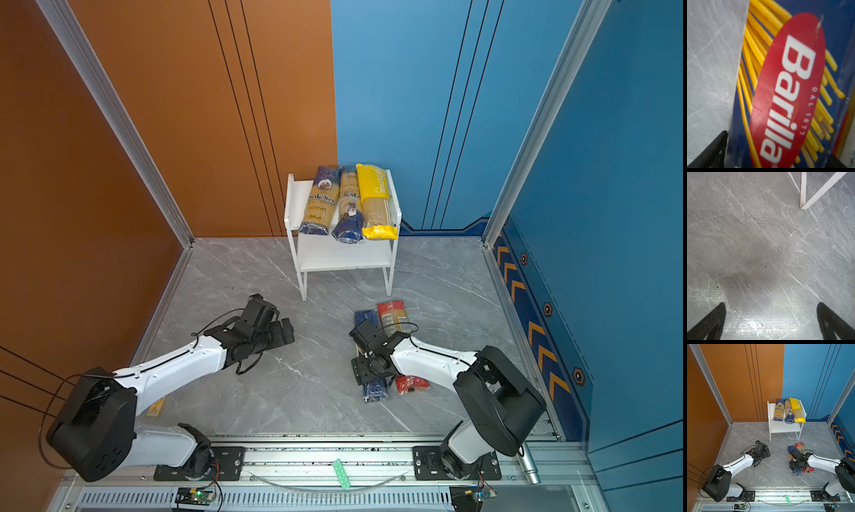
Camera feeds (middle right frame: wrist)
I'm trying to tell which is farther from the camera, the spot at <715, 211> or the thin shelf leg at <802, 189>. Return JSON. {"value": "thin shelf leg at <802, 189>"}
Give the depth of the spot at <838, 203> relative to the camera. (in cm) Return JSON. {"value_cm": 21.6}
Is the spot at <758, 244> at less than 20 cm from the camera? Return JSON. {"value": true}
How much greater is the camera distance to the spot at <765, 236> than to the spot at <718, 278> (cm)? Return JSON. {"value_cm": 2.3}
